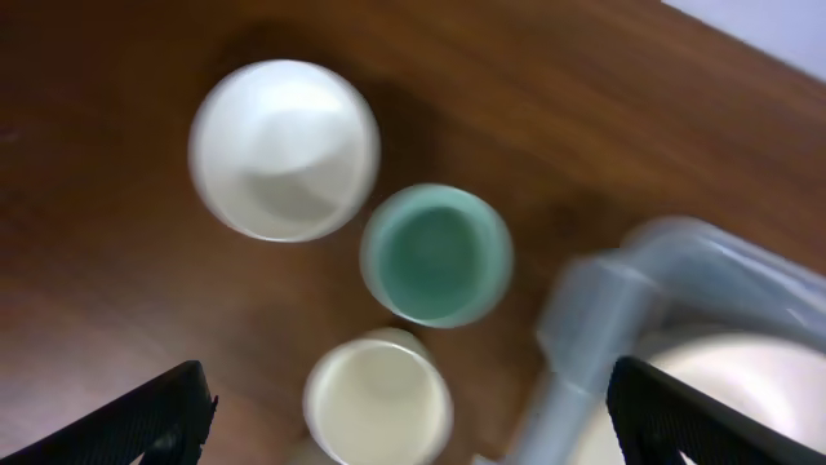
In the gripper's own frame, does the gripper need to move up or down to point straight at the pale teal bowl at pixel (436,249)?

Down

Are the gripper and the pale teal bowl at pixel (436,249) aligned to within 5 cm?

Nope

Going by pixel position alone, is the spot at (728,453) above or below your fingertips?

Below

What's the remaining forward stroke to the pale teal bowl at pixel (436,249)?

Approx. 20.8 cm

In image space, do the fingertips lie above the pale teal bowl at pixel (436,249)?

Nope

